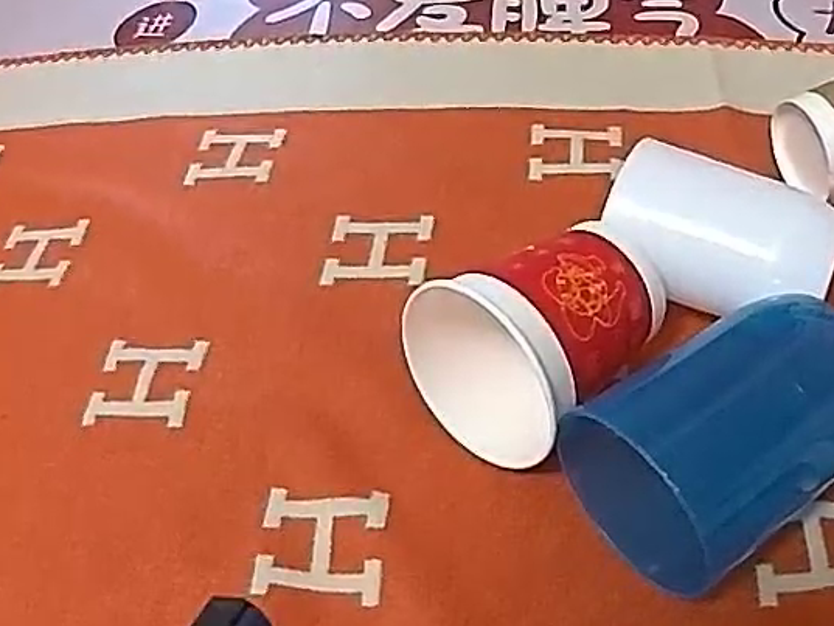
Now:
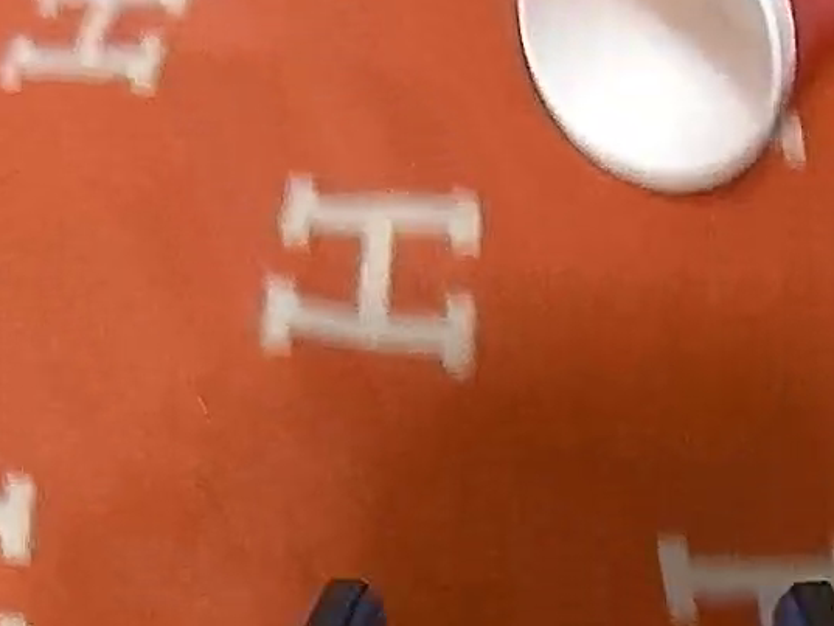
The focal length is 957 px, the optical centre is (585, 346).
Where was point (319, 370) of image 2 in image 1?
[285, 607]
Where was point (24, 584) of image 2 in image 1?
out of view
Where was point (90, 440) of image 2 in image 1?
out of view
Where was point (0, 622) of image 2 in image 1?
out of view
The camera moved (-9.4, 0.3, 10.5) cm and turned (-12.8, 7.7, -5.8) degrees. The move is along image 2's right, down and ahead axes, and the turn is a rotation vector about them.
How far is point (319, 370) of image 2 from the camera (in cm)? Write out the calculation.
Same point in image 1: (285, 607)
Lens distortion: too large to triangulate
Depth by eye ≈ 20.0 cm
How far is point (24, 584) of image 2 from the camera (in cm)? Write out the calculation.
Same point in image 1: out of view, so can't triangulate
Depth by eye ≈ 16.4 cm
